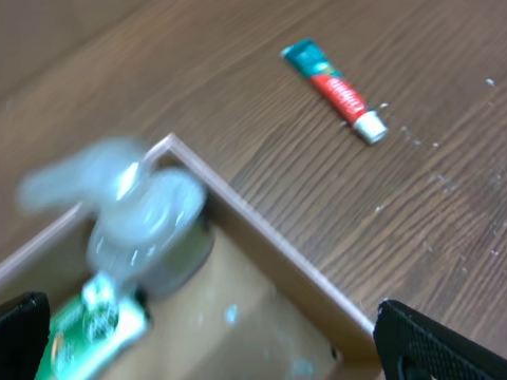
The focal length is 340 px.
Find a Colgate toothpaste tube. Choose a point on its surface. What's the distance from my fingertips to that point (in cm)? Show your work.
Where the fingertips would meet: pixel (206, 312), depth ≈ 9.5 cm
Colgate toothpaste tube: pixel (304, 54), depth ≈ 36.9 cm
Forward = object depth - fingertip depth = 36.9 - 9.5 = 27.4 cm
Right of the fingertips ≈ 10.3 cm
Down from the fingertips ≈ -18.2 cm
Straight-line distance = √(forward² + right² + down²) = √(27.4² + 10.3² + (-18.2)²) = 34.5 cm
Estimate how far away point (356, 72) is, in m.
0.367
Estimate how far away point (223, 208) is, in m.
0.231
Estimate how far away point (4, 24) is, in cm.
34.9
